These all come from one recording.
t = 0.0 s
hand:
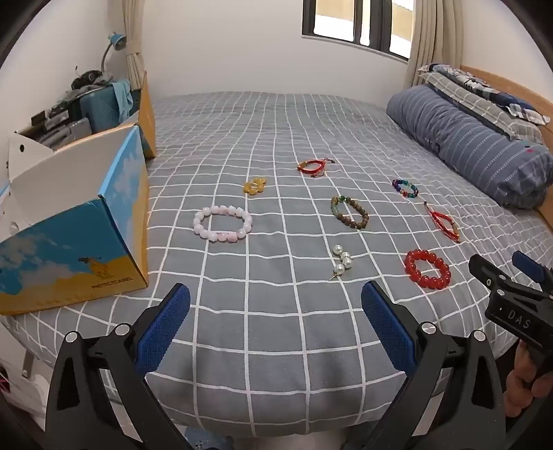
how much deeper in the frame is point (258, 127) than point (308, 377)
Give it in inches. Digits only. 21.1
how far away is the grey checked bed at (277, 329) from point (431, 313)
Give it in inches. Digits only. 6.5
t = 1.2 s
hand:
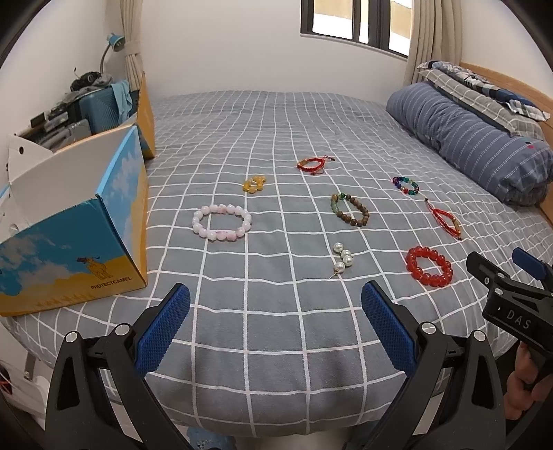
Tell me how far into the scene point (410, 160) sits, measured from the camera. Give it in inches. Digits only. 20.6
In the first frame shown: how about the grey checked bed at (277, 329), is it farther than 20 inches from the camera No
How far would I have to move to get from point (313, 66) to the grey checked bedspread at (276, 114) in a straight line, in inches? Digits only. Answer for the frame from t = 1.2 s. 20.3
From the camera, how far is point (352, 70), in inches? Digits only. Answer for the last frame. 37.5
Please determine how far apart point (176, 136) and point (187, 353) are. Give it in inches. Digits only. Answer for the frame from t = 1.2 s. 25.9
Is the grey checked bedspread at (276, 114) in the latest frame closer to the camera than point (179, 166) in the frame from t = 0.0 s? No
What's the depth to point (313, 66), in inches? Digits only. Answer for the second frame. 37.6
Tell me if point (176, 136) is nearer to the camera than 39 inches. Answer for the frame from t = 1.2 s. Yes
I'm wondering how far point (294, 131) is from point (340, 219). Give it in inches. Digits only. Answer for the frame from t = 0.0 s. 19.1
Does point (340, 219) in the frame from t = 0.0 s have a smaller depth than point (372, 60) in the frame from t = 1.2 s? Yes
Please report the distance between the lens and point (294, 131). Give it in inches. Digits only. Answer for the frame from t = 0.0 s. 25.9
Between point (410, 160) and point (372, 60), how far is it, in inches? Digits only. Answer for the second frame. 35.6
